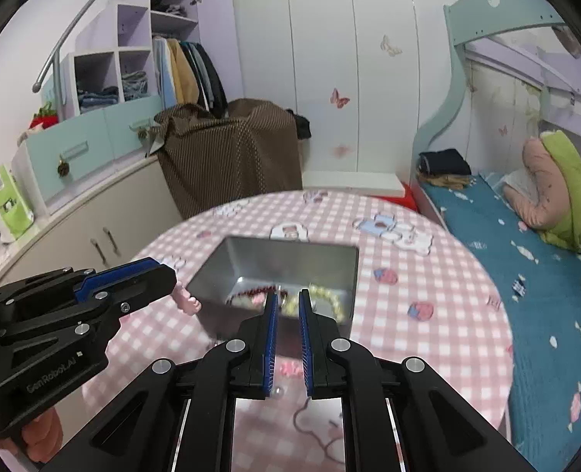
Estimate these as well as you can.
How far back from the lens is point (368,222)? Reply in plain English.
Point (368,222) lies at roughly 0.385 m from the camera.
whether point (146,88) is farther from the viewer than point (305,199)
Yes or no?
yes
how far is point (237,234) from point (305,199) in real life
Reply in plain English.
The estimated distance from point (237,234) to point (305,199) is 0.162 m.
